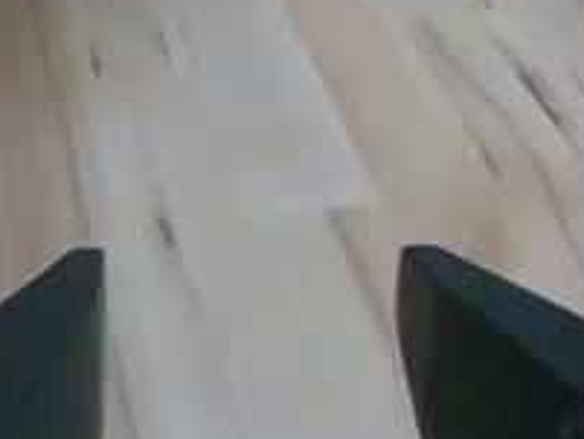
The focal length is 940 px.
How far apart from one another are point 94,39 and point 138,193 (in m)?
0.075

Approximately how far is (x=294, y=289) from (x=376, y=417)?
0.146 feet

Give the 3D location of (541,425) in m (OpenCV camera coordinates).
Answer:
(0.019, 0.016, 0.079)

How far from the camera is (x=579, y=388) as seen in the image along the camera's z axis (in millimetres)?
75

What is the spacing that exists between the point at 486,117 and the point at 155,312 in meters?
0.150

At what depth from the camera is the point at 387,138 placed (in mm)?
340

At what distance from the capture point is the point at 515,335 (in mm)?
84

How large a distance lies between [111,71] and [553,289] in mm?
165

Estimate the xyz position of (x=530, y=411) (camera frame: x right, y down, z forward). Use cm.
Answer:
(1.9, 1.5, 8.0)

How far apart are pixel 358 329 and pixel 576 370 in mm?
212

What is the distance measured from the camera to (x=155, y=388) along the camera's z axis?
0.864 ft

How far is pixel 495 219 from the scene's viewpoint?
325mm

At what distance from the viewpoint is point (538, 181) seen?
34.0cm

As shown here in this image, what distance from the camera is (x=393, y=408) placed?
0.276 metres

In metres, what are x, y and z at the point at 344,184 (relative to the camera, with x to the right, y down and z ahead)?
(0.016, -0.012, 0.322)

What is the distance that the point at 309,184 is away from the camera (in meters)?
0.319

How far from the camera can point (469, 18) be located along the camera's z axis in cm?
38.9
